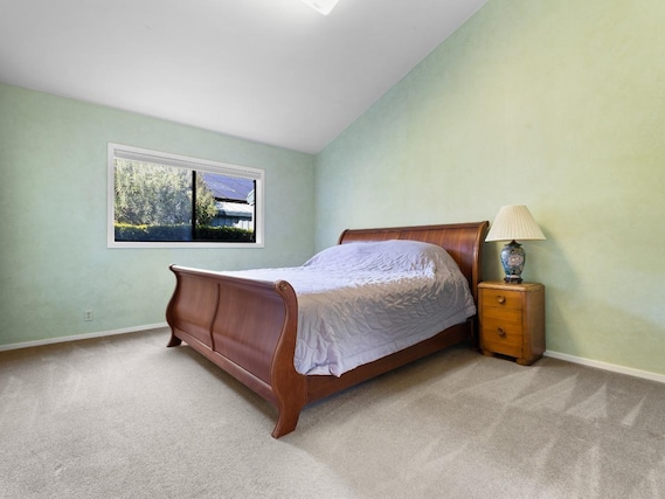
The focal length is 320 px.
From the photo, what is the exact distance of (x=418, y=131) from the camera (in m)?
3.60

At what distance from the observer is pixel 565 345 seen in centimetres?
262

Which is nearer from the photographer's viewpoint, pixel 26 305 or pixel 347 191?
pixel 26 305

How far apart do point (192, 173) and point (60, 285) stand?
5.84 feet

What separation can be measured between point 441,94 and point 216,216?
302cm

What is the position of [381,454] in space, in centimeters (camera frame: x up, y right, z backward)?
(-91, 22, -142)

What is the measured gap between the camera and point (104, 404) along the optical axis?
6.16ft

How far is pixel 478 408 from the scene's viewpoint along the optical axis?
1813 millimetres

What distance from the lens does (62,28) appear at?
2.42 metres

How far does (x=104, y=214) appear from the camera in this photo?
3.26m

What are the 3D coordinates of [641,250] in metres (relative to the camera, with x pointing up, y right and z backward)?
(-0.01, 2.18, -2.27)

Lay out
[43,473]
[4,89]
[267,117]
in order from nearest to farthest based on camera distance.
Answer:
[43,473] → [4,89] → [267,117]

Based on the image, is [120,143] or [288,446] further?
[120,143]

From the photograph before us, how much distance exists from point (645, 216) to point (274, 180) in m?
3.87

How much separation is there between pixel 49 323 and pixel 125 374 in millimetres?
1349

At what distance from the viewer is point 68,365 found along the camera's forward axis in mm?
2487

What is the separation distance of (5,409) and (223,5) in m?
3.03

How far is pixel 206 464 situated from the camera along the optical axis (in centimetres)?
135

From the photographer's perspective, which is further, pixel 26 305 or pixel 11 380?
pixel 26 305

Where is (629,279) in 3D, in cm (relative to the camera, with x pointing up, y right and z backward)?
(-22, 215, -232)

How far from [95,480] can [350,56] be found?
3623 mm

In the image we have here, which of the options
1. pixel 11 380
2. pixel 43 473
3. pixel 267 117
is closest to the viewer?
pixel 43 473

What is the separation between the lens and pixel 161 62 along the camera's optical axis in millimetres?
2835
